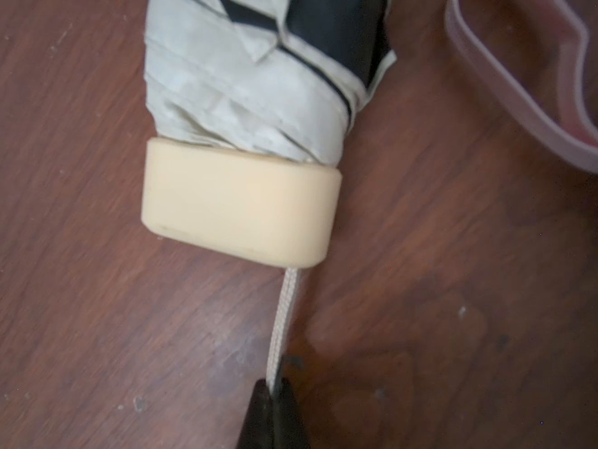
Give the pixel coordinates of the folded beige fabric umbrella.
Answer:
[246,74]

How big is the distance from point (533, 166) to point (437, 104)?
2.9 centimetres

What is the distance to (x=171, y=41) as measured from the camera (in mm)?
69

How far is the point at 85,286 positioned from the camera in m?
0.11

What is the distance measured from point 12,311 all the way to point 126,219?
6.5 cm

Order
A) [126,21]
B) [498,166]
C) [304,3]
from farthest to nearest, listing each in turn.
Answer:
[126,21]
[498,166]
[304,3]

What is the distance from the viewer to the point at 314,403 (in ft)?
0.31

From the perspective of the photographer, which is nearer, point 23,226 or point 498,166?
point 498,166

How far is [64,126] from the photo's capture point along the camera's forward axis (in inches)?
4.40

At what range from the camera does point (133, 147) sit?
106mm

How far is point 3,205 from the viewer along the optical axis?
0.12 m

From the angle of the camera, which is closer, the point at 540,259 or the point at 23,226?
the point at 540,259

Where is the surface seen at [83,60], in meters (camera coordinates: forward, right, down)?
(0.110, -0.082, -0.058)

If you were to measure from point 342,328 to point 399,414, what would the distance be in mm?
28

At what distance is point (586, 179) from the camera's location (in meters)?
0.08

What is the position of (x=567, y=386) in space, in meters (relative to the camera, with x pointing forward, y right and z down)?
(0.083, 0.069, 0.039)

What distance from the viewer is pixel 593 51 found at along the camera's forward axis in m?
0.08
